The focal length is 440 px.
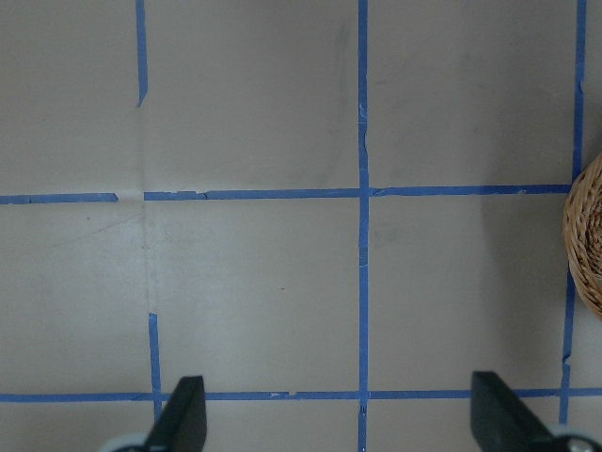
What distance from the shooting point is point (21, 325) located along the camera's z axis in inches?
20.24

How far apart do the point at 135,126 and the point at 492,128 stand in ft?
1.296

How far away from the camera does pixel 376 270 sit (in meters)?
0.501

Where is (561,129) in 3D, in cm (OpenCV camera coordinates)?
(28.5, -10.7, 48.2)

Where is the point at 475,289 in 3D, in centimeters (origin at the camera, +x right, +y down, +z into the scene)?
(19.8, 7.3, 50.2)

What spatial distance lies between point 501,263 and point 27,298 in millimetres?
550

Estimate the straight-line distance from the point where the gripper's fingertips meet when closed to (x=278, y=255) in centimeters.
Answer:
34.4

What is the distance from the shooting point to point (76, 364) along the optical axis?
51.8cm

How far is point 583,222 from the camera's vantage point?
0.420 m

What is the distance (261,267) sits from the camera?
1.649ft

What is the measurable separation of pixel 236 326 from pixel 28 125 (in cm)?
32.6

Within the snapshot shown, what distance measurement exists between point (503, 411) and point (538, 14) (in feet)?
1.604

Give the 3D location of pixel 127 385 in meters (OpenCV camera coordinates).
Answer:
(-0.209, 0.190, 0.520)

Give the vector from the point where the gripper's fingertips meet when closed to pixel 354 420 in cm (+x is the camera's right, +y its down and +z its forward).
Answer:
(4.9, 17.4, 36.0)

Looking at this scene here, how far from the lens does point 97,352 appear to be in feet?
1.693

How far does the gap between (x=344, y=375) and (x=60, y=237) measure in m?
0.365

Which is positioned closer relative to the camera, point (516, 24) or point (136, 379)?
point (516, 24)

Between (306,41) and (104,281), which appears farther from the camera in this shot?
(104,281)

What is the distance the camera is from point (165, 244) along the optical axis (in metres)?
0.501

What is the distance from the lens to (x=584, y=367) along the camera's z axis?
0.510 meters

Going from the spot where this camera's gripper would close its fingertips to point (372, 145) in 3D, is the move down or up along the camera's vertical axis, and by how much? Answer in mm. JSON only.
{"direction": "up", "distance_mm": 147}

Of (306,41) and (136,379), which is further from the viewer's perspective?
(136,379)

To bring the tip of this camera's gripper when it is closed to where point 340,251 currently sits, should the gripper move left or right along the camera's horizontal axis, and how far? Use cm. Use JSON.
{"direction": "right", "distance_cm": 3.1}

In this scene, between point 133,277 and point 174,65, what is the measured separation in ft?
0.798

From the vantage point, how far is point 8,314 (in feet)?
1.683
